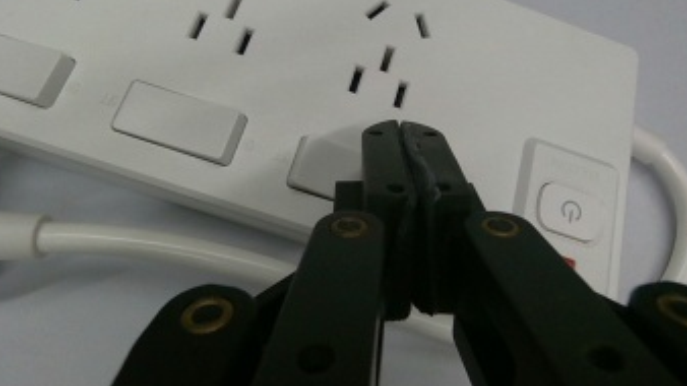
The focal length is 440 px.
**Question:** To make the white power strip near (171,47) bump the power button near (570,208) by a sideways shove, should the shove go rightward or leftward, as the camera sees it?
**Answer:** rightward

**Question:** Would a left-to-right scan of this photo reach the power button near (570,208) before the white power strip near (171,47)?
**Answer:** no

